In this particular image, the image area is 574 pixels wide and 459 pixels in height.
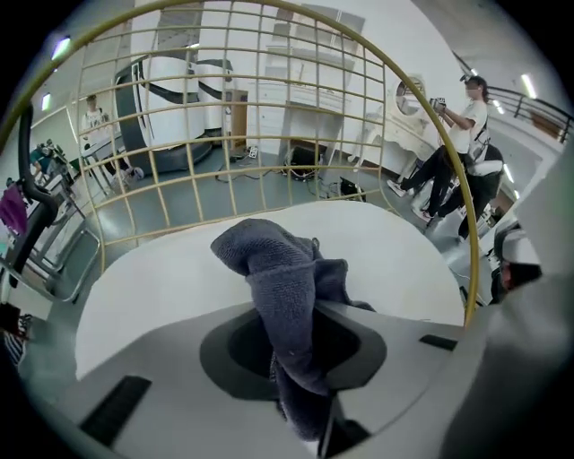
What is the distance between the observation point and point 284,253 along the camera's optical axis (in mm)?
75

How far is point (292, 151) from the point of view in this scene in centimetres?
128.4

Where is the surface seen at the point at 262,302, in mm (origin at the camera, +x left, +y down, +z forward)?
(16, 42, 73)

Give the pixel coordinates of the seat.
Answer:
(161, 278)

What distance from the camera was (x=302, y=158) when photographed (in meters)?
1.297

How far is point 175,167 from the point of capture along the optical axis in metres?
0.907

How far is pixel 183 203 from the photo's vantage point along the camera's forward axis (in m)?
0.781

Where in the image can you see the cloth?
(278, 268)

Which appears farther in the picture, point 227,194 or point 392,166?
point 392,166

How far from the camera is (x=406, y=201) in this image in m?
1.367

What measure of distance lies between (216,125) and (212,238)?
1.815 meters

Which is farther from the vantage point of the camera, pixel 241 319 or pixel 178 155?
pixel 178 155

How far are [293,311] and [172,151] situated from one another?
1430mm

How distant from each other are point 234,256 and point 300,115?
2.157m

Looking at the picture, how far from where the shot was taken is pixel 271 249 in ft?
0.246

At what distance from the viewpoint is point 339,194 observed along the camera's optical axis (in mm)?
1106

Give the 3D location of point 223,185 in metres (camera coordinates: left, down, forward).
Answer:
(0.501, -0.355, 0.949)

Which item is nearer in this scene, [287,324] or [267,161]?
[287,324]

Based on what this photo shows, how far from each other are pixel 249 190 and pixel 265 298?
3.227 feet
